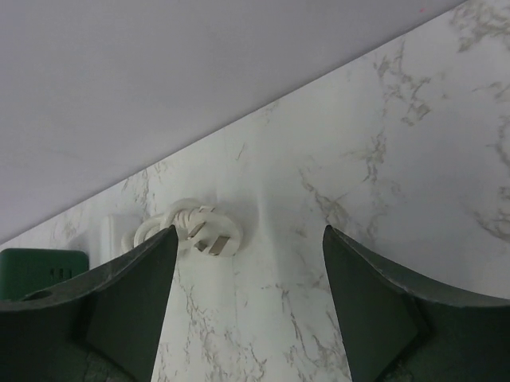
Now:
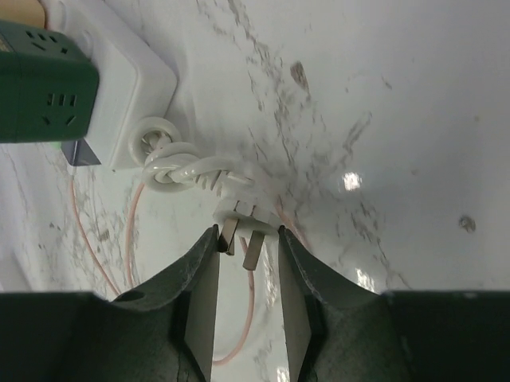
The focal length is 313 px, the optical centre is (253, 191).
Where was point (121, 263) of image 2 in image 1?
out of view
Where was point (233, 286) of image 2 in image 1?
out of view
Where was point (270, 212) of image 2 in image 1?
moved
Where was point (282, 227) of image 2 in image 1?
on the gripper
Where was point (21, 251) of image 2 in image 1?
out of view
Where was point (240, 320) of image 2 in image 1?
out of view
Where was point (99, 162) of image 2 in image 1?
out of view
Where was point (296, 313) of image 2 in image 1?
on the gripper
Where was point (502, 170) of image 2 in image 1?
out of view
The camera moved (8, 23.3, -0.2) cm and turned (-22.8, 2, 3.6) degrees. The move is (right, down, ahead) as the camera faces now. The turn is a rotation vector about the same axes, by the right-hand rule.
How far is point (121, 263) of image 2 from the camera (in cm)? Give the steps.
Same point in image 1: out of view, so can't triangulate
Depth ≈ 28.2 cm
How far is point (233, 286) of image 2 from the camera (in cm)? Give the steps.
Same point in image 1: out of view, so can't triangulate
Depth ≈ 19.8 cm
